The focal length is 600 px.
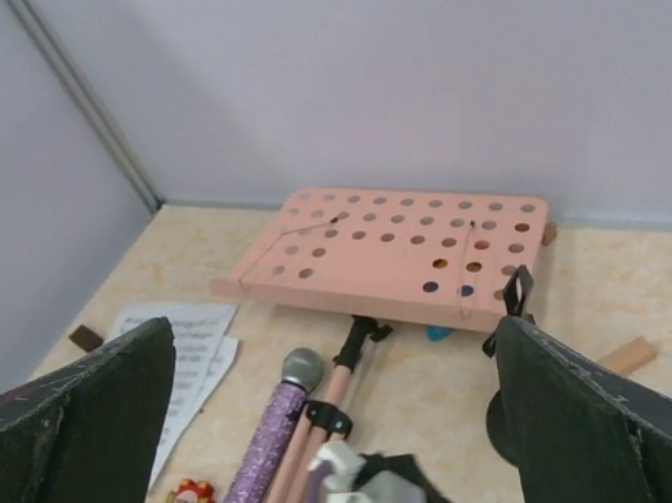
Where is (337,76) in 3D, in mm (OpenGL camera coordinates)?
(2, 243, -826)

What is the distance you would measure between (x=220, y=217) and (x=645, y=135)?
2.276ft

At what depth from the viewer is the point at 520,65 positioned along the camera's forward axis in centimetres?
71.2

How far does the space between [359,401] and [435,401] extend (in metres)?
0.09

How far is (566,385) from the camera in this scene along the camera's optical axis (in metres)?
0.10

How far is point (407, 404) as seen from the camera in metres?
0.70

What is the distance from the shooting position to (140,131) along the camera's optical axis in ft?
3.53

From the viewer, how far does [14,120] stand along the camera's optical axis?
3.103 ft

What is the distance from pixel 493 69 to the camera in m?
0.73

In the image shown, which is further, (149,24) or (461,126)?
(149,24)

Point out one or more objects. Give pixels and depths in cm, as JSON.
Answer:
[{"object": "red toy", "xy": [186, 502], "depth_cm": 68.2}]

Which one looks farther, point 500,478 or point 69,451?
point 500,478

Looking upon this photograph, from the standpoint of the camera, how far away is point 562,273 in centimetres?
76.8

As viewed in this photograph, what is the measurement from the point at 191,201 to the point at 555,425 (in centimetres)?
110.3

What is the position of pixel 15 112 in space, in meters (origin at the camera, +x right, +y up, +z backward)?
(-0.506, 0.221, -0.948)

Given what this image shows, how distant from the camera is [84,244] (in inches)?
42.63

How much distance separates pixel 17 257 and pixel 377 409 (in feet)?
2.12

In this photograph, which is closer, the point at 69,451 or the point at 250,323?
the point at 69,451
